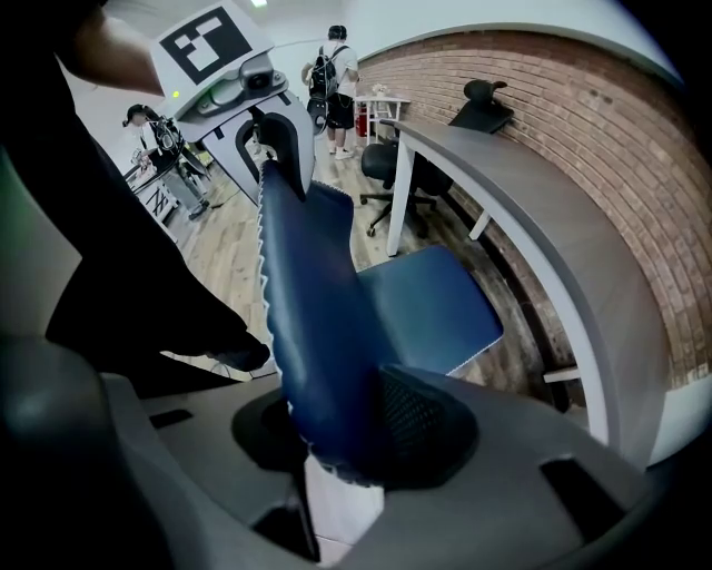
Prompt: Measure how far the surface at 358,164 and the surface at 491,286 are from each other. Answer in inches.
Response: 75.5

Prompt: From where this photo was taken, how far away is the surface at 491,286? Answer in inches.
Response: 36.2

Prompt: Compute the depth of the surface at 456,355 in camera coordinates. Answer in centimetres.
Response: 37.0

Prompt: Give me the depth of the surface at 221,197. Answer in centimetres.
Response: 170.5

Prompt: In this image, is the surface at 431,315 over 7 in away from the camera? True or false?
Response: true

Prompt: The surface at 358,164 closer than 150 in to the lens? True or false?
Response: true

